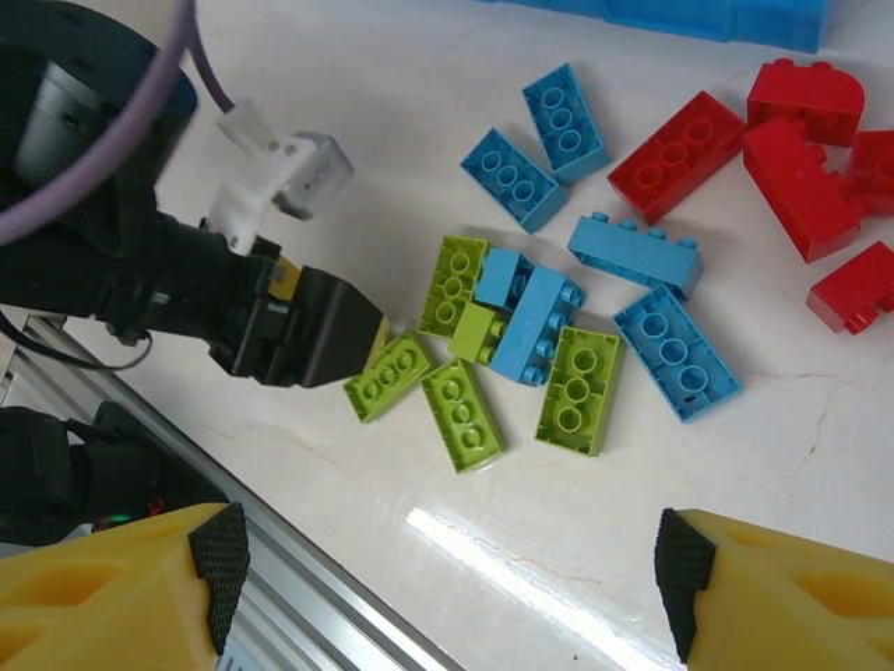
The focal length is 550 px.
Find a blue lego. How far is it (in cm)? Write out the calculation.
Location: (693, 378)
Endpoints: (639, 299), (714, 406)
Span in pixels = sqrt((714 - 639)^2 + (406 - 299)^2) = 131 px
Real span ≈ 6.3 cm
Depth = focal length * real span / span in pixels = 550 * 6.3 / 131 = 26.5 cm
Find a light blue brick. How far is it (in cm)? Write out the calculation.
Location: (619, 250)
Endpoints: (575, 230), (701, 273)
Span in pixels = sqrt((701 - 575)^2 + (273 - 230)^2) = 133 px
Real span ≈ 6.6 cm
Depth = focal length * real span / span in pixels = 550 * 6.6 / 133 = 27.3 cm
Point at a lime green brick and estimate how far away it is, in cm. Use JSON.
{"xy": [405, 362], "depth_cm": 36.0}
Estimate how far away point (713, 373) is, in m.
0.26
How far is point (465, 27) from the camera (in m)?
0.40
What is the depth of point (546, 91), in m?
0.33
